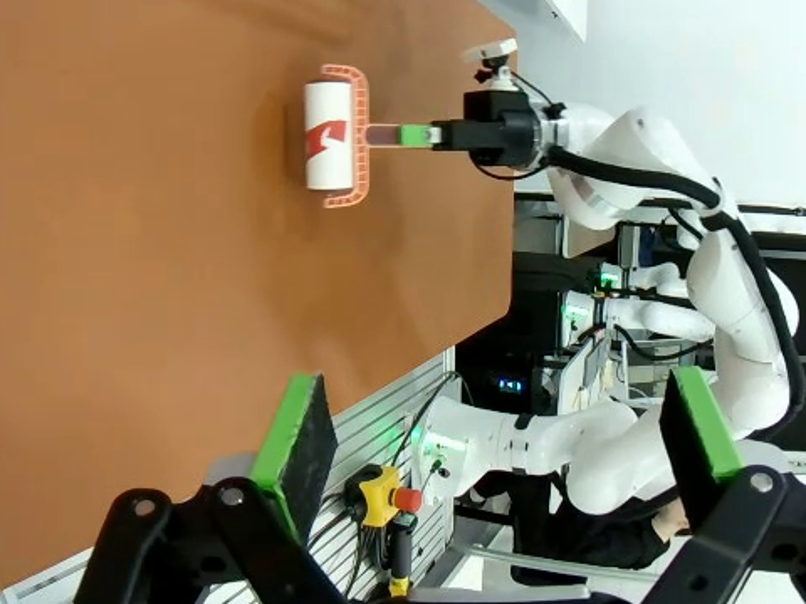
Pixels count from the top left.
1. Can the hand, opened 9 centimeters, get around the white roll seen at [328, 99]? True or false?
true
2. Compute the real length of the white roll seen at [328, 99]. Measure in centimeters.
9.7 centimeters
